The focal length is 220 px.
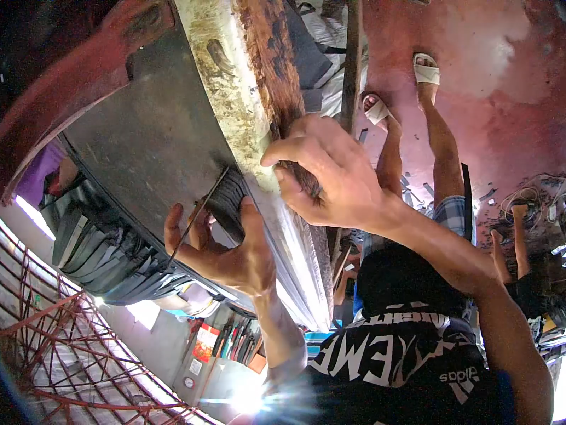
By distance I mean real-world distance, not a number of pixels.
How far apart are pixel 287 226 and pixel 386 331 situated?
0.206 meters

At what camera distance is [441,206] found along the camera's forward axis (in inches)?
17.21

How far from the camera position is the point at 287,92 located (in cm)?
18.7

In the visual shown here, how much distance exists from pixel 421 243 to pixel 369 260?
0.308m

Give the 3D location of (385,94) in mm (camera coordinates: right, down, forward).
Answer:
(426, -504, 749)

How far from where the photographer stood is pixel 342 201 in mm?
182

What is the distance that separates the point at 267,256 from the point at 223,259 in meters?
0.045

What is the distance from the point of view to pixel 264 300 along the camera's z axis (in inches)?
9.46

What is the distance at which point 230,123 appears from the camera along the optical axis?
0.164m

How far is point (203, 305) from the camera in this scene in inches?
52.37

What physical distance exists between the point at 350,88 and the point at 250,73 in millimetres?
401

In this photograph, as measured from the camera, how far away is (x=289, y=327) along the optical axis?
0.300 meters

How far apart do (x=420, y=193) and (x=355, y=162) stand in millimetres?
1229

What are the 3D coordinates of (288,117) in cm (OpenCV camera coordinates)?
(0.4, -9.3, 20.0)

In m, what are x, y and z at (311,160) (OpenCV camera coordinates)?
(0.020, -0.038, 0.155)

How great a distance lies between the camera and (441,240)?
21.0 centimetres

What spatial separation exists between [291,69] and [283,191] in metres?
0.123

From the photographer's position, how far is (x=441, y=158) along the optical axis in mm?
501
